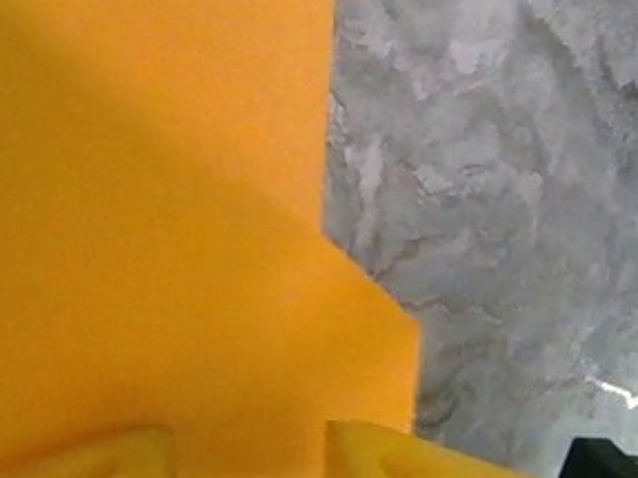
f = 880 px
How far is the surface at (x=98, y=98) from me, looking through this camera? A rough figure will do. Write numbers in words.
Eight centimetres

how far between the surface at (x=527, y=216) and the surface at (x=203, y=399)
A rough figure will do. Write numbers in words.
Ten centimetres

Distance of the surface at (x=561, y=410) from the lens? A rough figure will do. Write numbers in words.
Twenty-three centimetres

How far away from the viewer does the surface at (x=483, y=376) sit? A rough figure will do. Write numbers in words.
Eighteen centimetres

